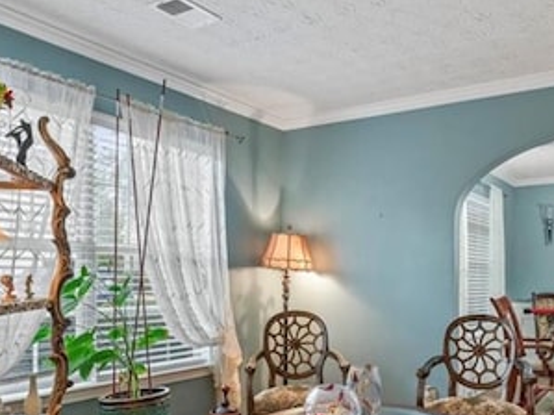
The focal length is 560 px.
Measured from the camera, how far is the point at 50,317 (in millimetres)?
2758

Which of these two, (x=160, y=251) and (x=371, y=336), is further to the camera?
(x=371, y=336)

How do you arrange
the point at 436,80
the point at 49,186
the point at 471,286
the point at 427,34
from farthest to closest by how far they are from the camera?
the point at 471,286 → the point at 436,80 → the point at 427,34 → the point at 49,186

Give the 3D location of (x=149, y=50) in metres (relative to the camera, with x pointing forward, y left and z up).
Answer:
(3.56, 0.76, 0.94)

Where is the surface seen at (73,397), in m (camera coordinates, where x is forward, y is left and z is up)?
(3.14, 1.14, -1.08)

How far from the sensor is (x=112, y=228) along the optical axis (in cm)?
345

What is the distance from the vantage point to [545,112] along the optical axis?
377 cm

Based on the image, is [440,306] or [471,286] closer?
[440,306]

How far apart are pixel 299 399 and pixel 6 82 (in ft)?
7.72

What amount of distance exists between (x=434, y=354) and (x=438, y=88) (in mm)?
1954

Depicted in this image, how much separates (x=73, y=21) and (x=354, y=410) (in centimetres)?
249

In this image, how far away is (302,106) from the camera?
180 inches

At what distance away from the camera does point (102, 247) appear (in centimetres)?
341

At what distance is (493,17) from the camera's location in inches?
118

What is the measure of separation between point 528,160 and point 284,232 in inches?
125

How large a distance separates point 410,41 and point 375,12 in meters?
0.45

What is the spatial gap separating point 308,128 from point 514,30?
200 centimetres

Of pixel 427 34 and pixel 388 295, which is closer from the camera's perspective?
pixel 427 34

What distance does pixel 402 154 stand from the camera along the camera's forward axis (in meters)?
4.34

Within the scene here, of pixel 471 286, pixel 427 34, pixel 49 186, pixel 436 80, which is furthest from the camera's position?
pixel 471 286

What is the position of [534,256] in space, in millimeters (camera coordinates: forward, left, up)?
(7115, -3400, -653)

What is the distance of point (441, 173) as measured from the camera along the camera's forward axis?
13.6 ft

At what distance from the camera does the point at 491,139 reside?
3.96 meters
